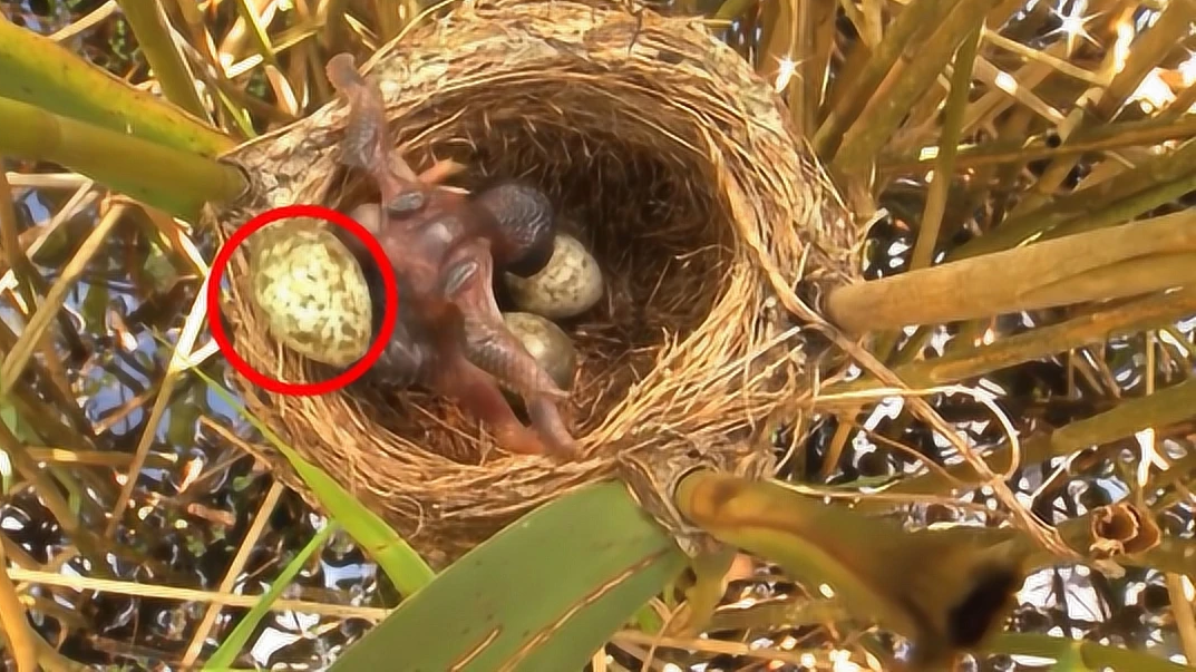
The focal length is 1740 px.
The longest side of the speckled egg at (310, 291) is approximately two centimetres.
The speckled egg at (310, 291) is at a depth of twenty centimetres.
